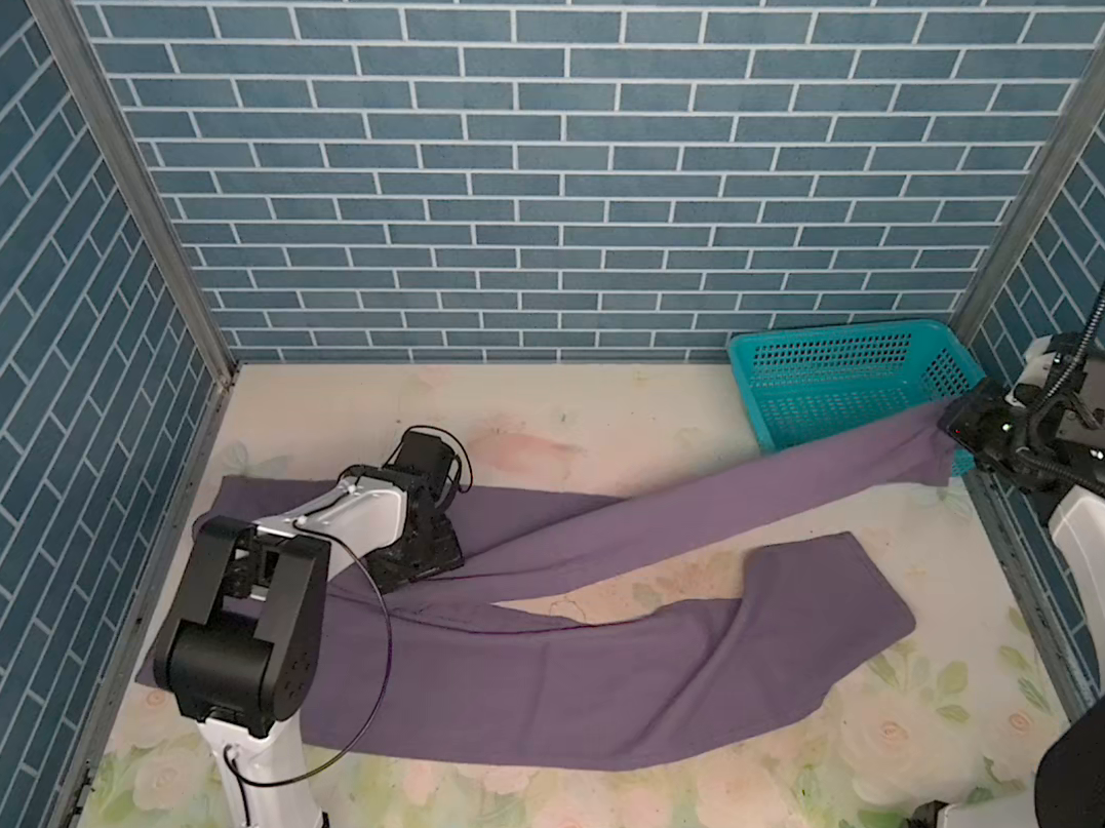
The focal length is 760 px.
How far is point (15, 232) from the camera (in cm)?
78.9
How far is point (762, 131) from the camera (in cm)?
96.2
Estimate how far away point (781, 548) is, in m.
1.02
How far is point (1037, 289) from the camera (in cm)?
104.4
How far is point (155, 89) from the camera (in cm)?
91.5
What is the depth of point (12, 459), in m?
0.78
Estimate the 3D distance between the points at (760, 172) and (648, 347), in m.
0.34
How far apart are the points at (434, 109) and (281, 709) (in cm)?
72.6
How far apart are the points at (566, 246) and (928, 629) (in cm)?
69.9
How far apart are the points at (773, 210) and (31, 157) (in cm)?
90.1
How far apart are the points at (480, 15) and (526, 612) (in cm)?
70.5
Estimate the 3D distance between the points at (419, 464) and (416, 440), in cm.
3.1
